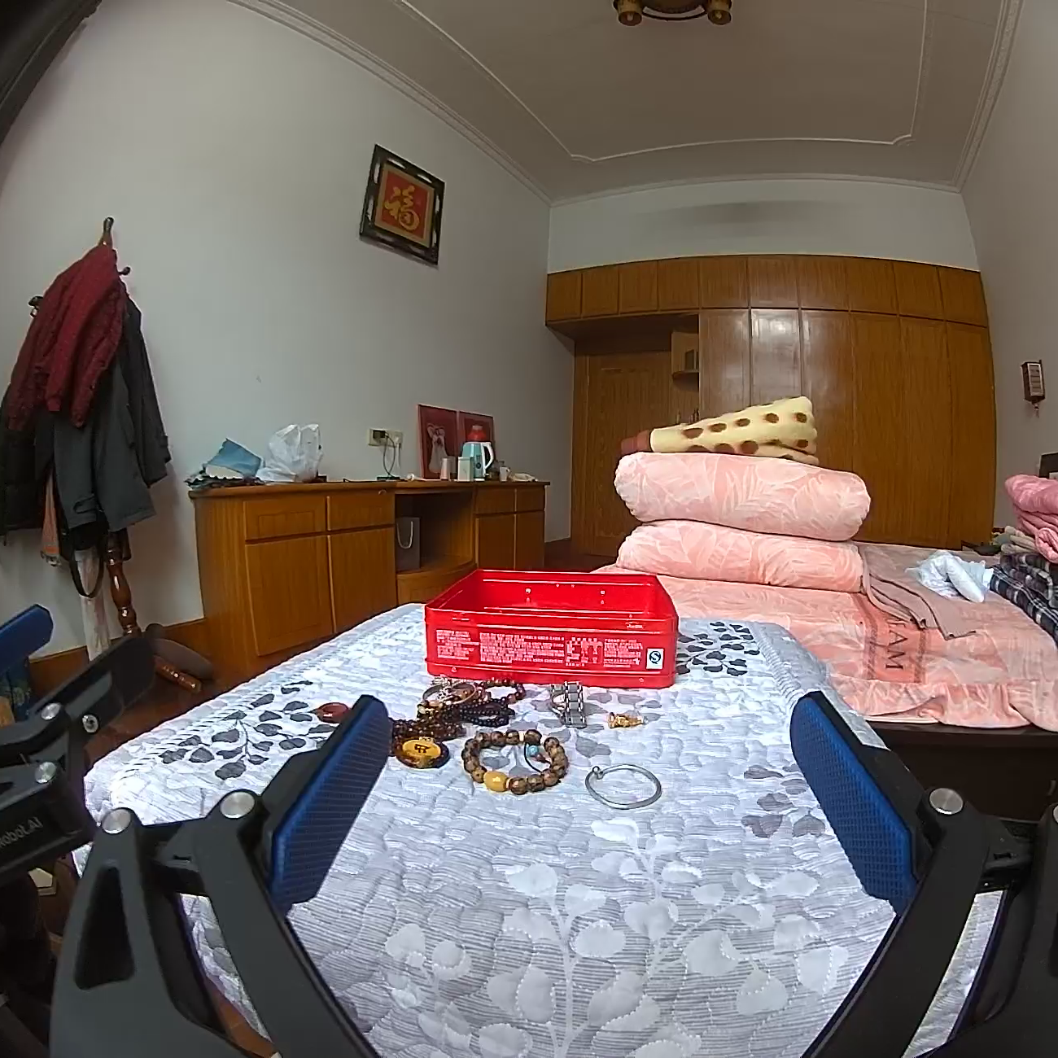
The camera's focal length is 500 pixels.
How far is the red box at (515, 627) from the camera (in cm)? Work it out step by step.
Physical span ≈ 23.8 cm
Edge pixels: (426, 625), (677, 631)
Apparent span = √((677 - 426)² + (631 - 625)²) = 251 px
Distance from the camera = focal length · physical span / apparent span = 500 · 23.8 / 251 = 47.4 cm
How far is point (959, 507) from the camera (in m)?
2.90
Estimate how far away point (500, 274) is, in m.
3.36
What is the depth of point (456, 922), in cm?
17.3
